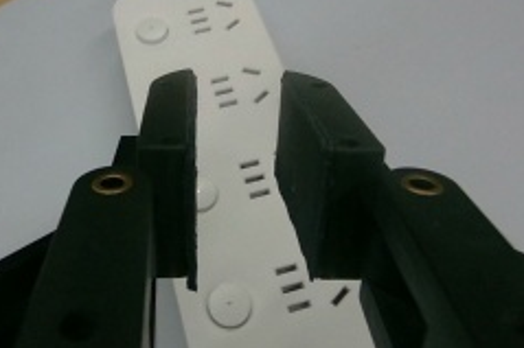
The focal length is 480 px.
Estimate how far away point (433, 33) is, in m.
0.254
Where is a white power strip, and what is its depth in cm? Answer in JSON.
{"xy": [279, 342], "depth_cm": 15.1}
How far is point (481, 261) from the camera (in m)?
0.062
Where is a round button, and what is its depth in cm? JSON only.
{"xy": [229, 300], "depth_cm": 15.8}
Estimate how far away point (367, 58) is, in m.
0.248
